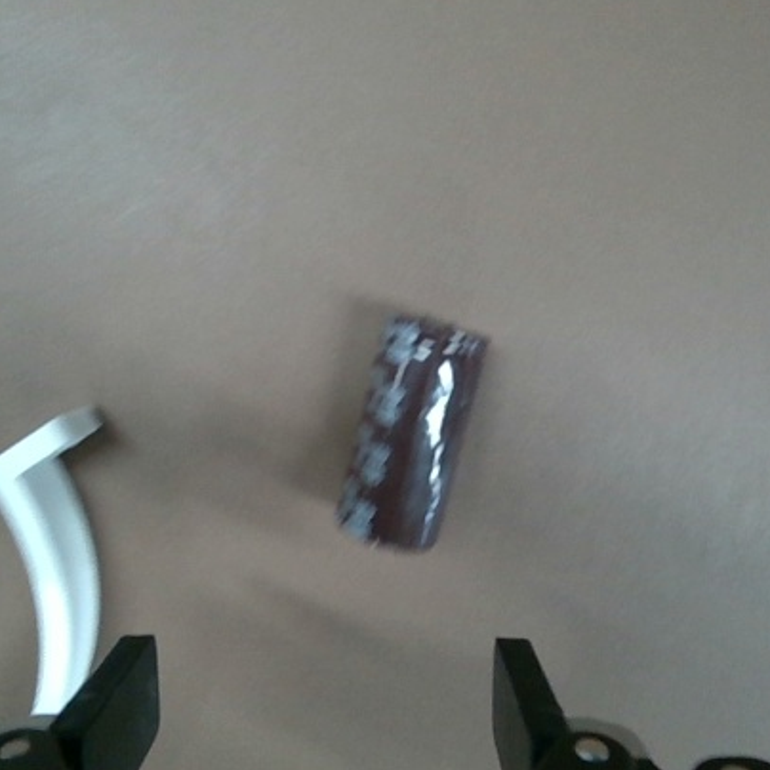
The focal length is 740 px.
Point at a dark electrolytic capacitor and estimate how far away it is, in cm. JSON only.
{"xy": [412, 433], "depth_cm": 19.6}
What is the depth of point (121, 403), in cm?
21.6
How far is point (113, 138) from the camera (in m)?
0.205
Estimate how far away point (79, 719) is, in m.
0.121
